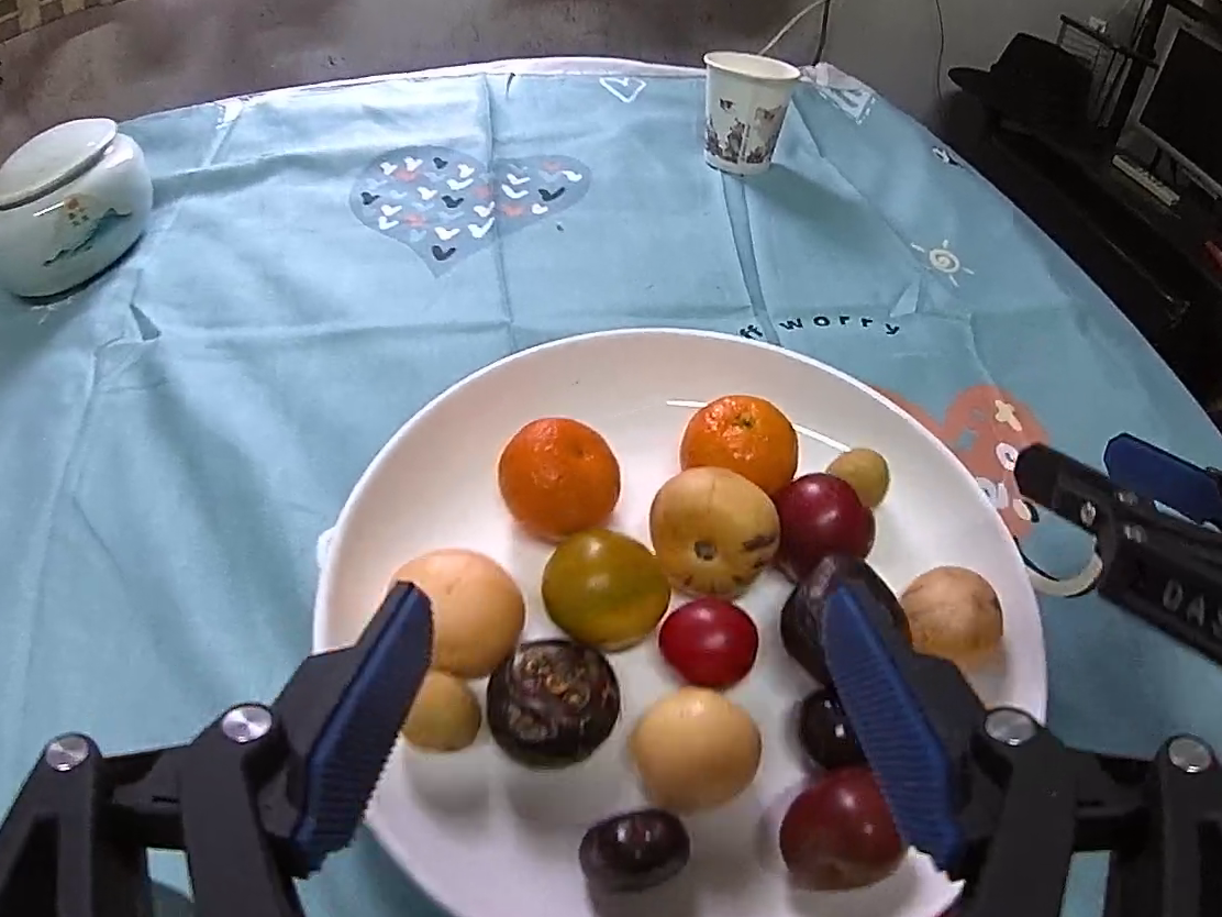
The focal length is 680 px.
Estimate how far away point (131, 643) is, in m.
0.198
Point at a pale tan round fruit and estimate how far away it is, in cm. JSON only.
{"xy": [468, 610], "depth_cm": 19.5}
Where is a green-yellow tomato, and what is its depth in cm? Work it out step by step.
Position in the image: (606, 590)
Edges: (550, 556), (657, 623)
Apparent span = sqrt((657 - 550)^2 + (623 - 556)^2) = 126 px
Physical span: about 4.0 cm
Distance from the camera = focal length * physical span / apparent span = 680 * 4.0 / 126 = 21.6 cm
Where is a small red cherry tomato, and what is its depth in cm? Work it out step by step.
Position in the image: (707, 641)
Edges: (673, 671), (747, 615)
Apparent span = sqrt((747 - 673)^2 + (671 - 615)^2) = 93 px
Physical span: about 3.0 cm
Distance from the camera = focal length * physical span / apparent span = 680 * 3.0 / 93 = 21.9 cm
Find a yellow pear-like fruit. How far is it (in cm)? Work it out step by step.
Position in the image: (713, 530)
Edges: (649, 525), (778, 540)
Apparent span = sqrt((778 - 649)^2 + (540 - 525)^2) = 130 px
Physical span: about 4.4 cm
Distance from the camera = focal length * physical span / apparent span = 680 * 4.4 / 130 = 23.0 cm
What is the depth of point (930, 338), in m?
0.362
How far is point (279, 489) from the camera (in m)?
0.254
